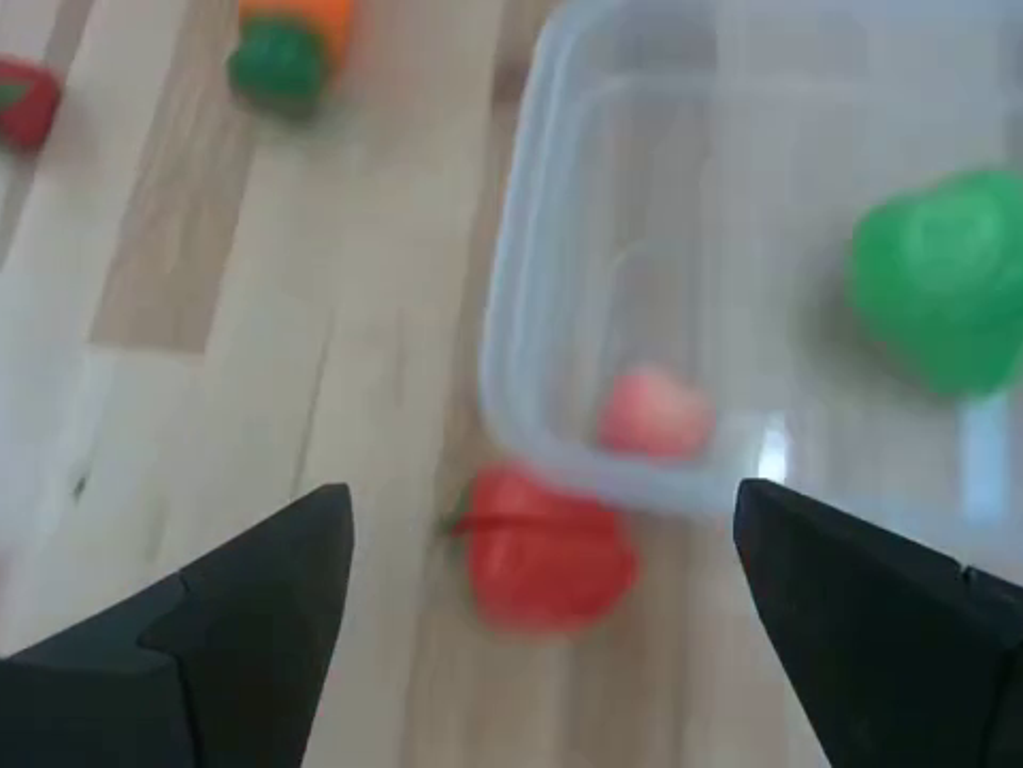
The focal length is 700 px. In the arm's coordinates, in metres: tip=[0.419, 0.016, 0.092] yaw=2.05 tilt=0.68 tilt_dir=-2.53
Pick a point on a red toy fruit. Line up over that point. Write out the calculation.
Red toy fruit: at (550, 547)
Going straight down, the gripper lands at: (552, 546)
Gap right in the picture ≈ 0.000 m
Gap up in the picture ≈ -0.001 m
Picture right, in the arm's axes = (cos(yaw), sin(yaw)) = (cos(2.05), sin(2.05)) = (-0.461, 0.887)
Picture up, in the arm's axes = (-sin(yaw), cos(yaw)) = (-0.887, -0.461)
Move = gap right · picture right + gap up · picture up = 0.000 · (-0.461, 0.887) + (-0.001) · (-0.887, -0.461) = (0.001, 0.000) m
Goal = tip + move = (0.419, 0.016) + (0.001, 0.000) = (0.420, 0.016) m
Distance to move = √(0.001² + 0.000²) = 0.001 m
Lined up already (within 0.02 m)? 0.001 < 0.02, so yes
